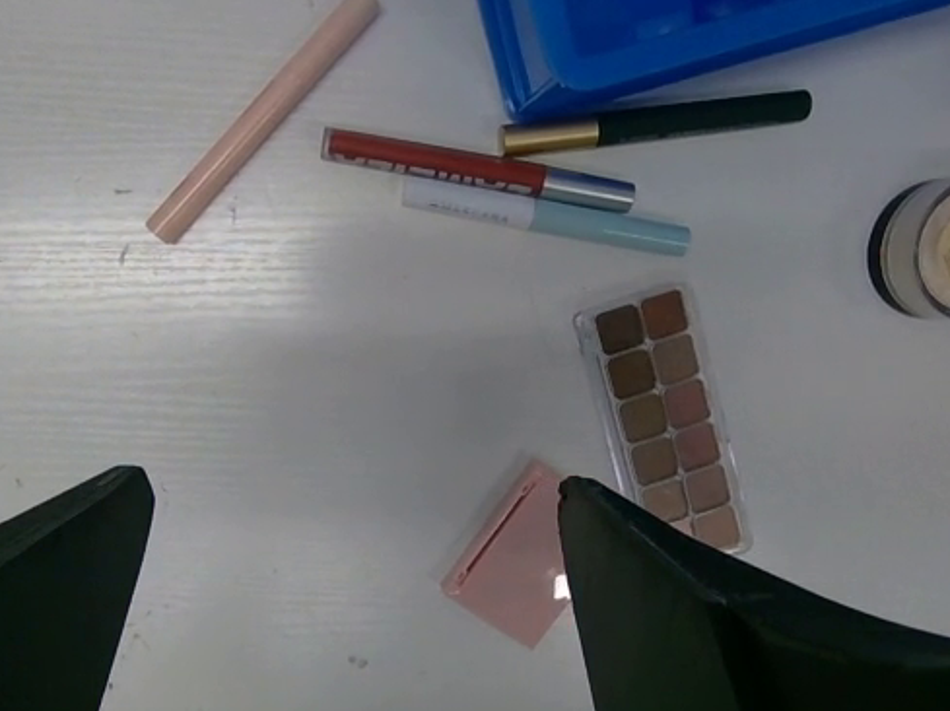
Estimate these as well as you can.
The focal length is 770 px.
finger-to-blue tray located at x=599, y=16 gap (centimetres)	26
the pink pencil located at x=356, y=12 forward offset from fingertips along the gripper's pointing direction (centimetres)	23
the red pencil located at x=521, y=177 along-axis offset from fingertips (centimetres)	19
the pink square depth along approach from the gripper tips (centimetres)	8
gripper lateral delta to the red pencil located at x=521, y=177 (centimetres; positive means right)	6
